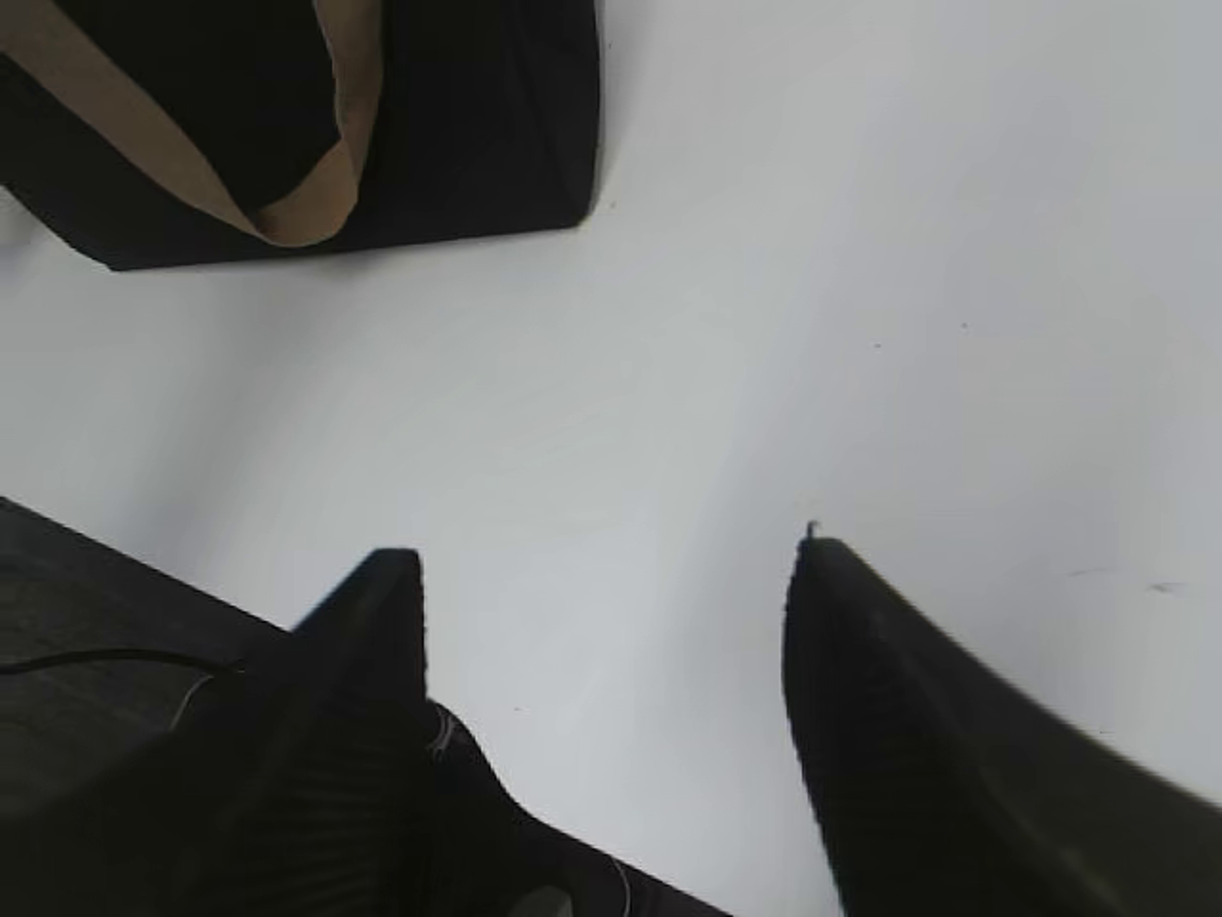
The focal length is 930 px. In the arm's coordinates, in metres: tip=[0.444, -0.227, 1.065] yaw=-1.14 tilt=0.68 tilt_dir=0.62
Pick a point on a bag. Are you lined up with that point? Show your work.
Bag: at (188, 132)
Spot straight below the gripper: (694, 639)
Error right in the image ≈ -0.193 m
Error up in the image ≈ 0.202 m
Image right, in the arm's axes = (cos(yaw), sin(yaw)) = (cos(-1.14), sin(-1.14)) = (0.418, -0.909)
Image up, in the arm's axes = (-sin(yaw), cos(yaw)) = (0.909, 0.418)
Move = error right * image right + error up * image up = -0.193 * (0.418, -0.909) + 0.202 * (0.909, 0.418) = (0.103, 0.260) m
Goal = tip + move = (0.444, -0.227) + (0.103, 0.260) = (0.547, 0.033) m
Distance to move = sqrt(0.103^2 + 0.260^2) = 0.280 m
Lined up (within 0.02 m)? 0.280 >= 0.02, so no
